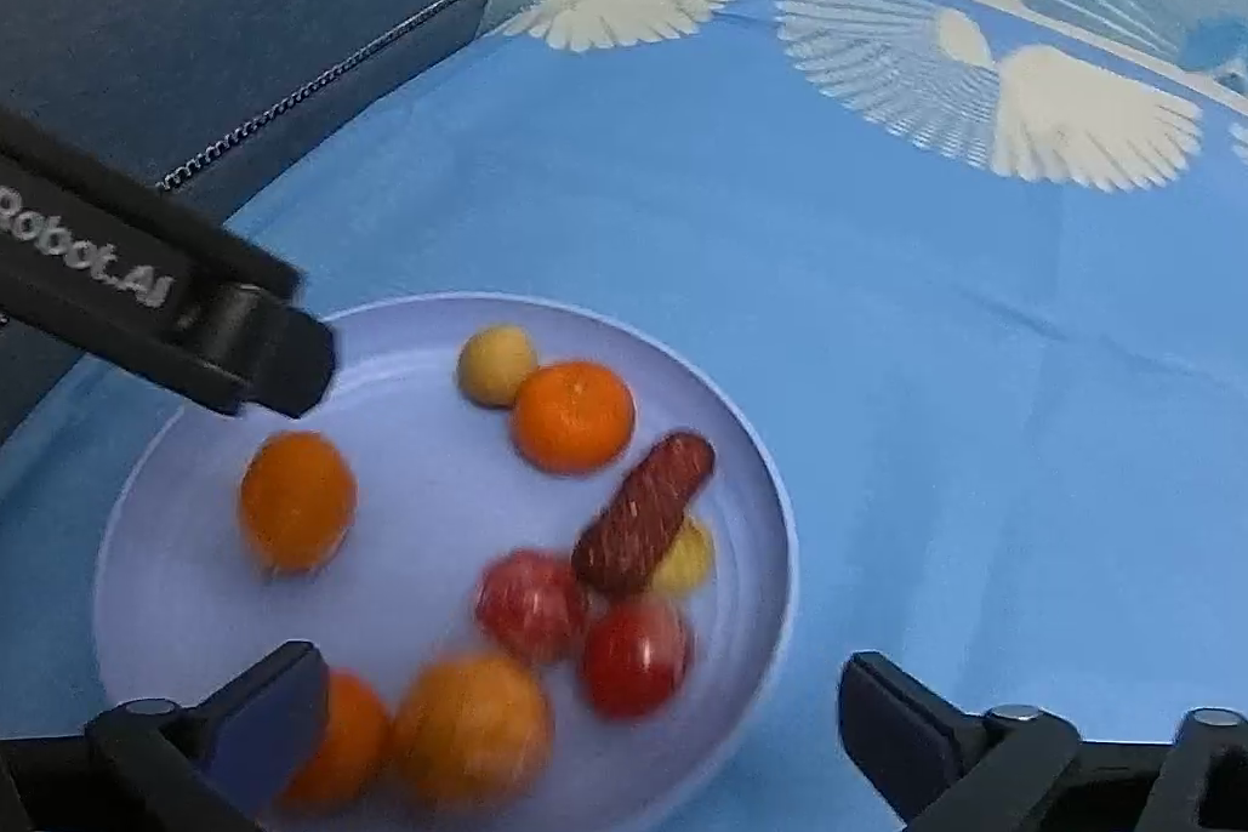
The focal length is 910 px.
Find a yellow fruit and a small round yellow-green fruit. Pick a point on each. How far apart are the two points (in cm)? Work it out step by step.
Yellow fruit: pixel (689, 562), depth: about 24.6 cm
Small round yellow-green fruit: pixel (501, 353), depth: about 29.7 cm
Gap across the image: about 8.4 cm
Depth gap = 29.7 - 24.6 = 5.1 cm
Distance = sqrt(gap across the image^2 + depth gap^2) = sqrt(8.4^2 + 5.1^2) = 9.8 cm
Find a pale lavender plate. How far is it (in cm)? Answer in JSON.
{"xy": [183, 610], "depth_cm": 24.9}
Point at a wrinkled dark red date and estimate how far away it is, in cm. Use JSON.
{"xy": [636, 529], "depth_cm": 23.1}
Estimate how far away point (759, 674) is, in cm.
21.9
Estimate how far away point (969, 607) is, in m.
0.255
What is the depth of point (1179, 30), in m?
0.425
